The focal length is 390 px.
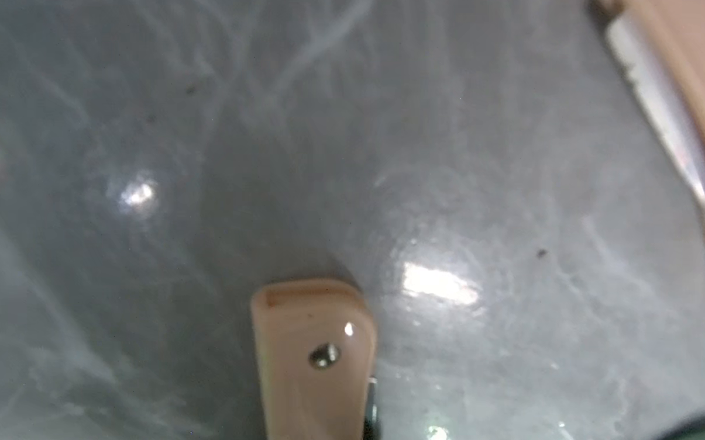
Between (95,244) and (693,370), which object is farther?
(693,370)

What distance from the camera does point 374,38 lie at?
5.1 centimetres

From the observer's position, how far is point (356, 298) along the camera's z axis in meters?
0.065

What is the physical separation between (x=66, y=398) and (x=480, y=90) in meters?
0.087

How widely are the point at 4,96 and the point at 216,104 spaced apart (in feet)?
0.087

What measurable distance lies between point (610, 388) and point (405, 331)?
0.048 metres

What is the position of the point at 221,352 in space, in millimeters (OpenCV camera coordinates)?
(-23, 22, 67)

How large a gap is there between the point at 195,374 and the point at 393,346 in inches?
1.43

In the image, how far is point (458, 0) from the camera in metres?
0.050

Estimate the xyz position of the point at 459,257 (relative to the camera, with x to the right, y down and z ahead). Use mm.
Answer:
(17, 6, 66)

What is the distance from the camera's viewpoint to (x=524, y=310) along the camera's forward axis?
72 millimetres

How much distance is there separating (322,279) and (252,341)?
1.7 cm

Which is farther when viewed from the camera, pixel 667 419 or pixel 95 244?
pixel 667 419

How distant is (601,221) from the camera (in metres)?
0.066

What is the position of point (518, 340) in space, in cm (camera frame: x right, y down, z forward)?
(3.1, 2.2, 7.5)

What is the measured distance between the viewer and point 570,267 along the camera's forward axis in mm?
69

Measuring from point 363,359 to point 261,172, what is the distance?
3.4 cm

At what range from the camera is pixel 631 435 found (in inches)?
3.54

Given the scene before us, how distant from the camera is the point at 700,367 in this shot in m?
0.083

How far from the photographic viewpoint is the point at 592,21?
0.174 feet
